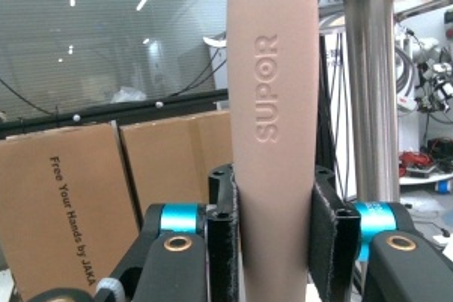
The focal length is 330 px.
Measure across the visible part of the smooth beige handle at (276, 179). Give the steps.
Actual size ≈ 2.1 cm
Edges: (237, 180), (312, 179)
Size in pixels = sqrt((312 - 237)^2 + (180 - 179)^2) = 75 px
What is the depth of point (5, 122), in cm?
89.2
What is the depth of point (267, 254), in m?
0.094
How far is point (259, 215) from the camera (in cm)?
9.0
